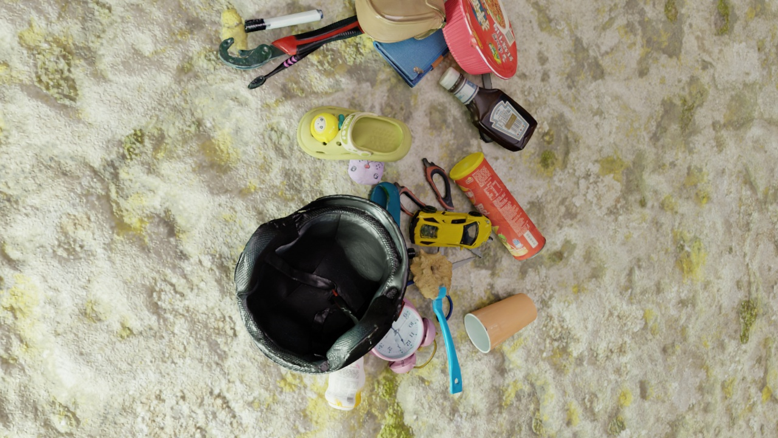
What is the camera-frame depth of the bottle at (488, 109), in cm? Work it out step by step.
Edge pixels: (441, 76), (527, 143)
Real span parallel to the image plane ≈ 19.7 cm
Apparent span = √((527 − 441)² + (143 − 76)²) = 109 px
Focal length ≈ 560 px
Distance = focal length × real span ÷ apparent span = 560 × 19.7 ÷ 109 = 101.2 cm
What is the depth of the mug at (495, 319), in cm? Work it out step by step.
Edge pixels: (467, 335), (536, 307)
Real span parallel to the image plane ≈ 13.9 cm
Apparent span = √((536 − 467)² + (335 − 307)²) = 74 px
Distance = focal length × real span ÷ apparent span = 560 × 13.9 ÷ 74 = 105.2 cm
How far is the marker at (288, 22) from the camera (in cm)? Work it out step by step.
Edge pixels: (244, 26), (323, 15)
Real span parallel to the image plane ≈ 12.9 cm
Apparent span = √((323 − 244)² + (26 − 15)²) = 80 px
Distance = focal length × real span ÷ apparent span = 560 × 12.9 ÷ 80 = 90.3 cm
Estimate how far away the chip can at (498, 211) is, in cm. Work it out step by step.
Edge pixels: (462, 158), (533, 256)
Real span parallel to the image plane ≈ 22.3 cm
Apparent span = √((533 − 462)² + (256 − 158)²) = 121 px
Distance = focal length × real span ÷ apparent span = 560 × 22.3 ÷ 121 = 103.2 cm
